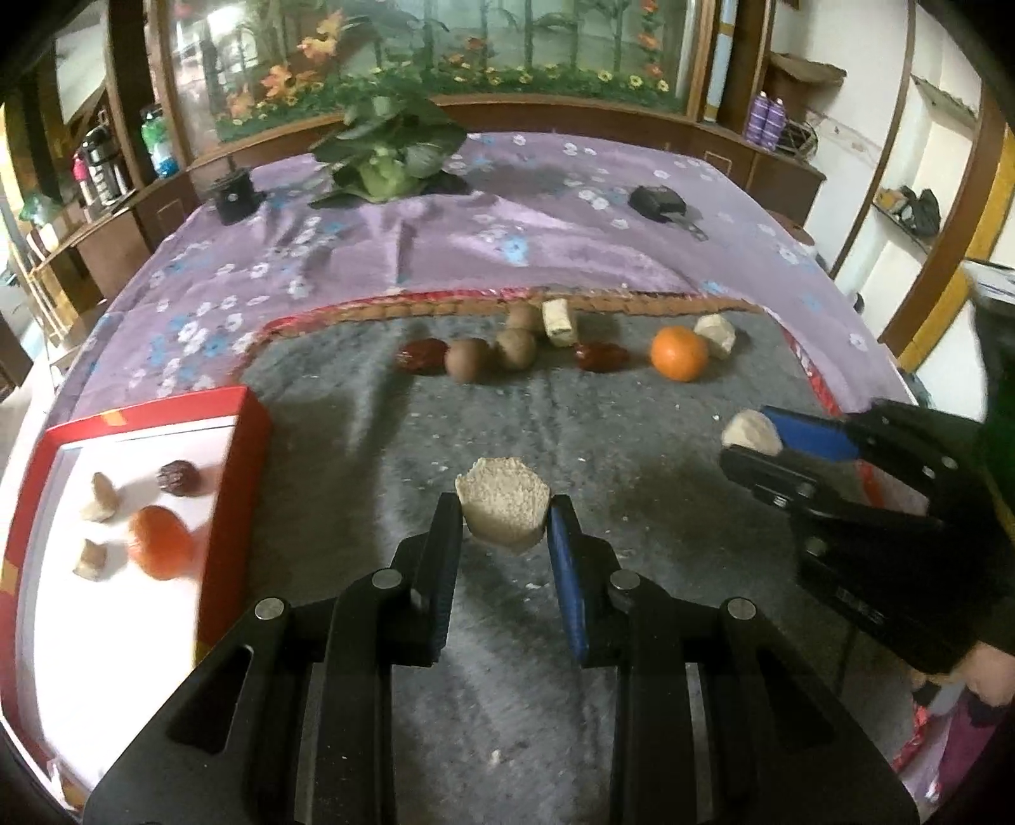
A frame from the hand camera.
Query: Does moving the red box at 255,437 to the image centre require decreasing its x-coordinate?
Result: no
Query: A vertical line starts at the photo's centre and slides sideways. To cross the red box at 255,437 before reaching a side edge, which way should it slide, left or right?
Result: left
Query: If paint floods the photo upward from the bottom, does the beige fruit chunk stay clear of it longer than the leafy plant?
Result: no
